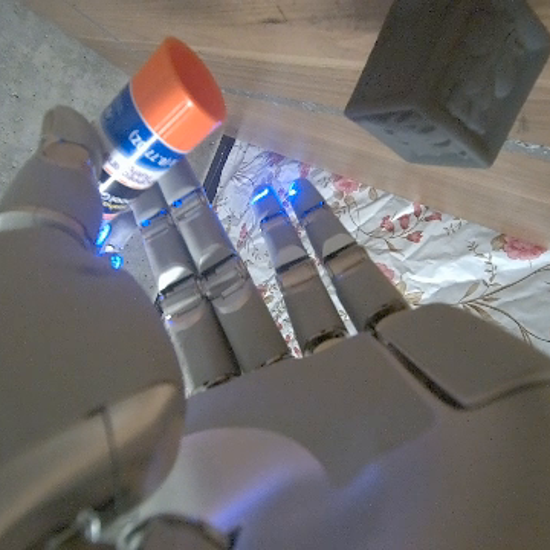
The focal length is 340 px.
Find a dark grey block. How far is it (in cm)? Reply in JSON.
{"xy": [449, 80], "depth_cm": 13.6}
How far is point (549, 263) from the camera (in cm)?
42.7
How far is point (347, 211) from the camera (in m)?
0.615
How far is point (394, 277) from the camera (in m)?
0.544
